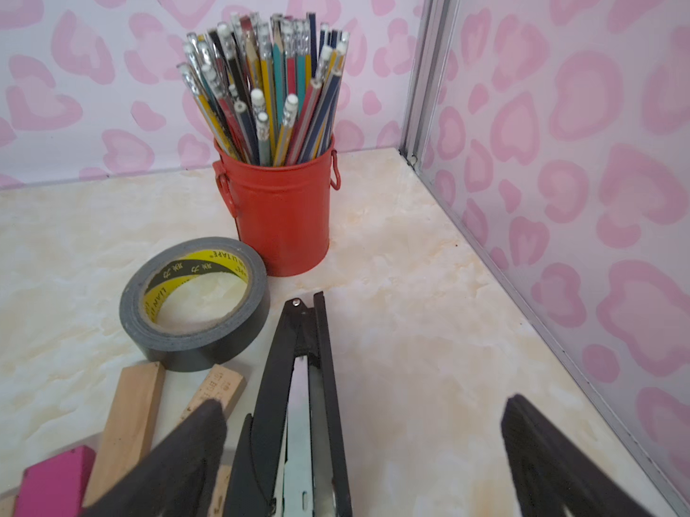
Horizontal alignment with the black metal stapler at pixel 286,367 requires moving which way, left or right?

left

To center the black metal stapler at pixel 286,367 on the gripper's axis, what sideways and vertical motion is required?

left: 0.052 m; down: 0.090 m

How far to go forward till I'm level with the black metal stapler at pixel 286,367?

approx. 0.098 m

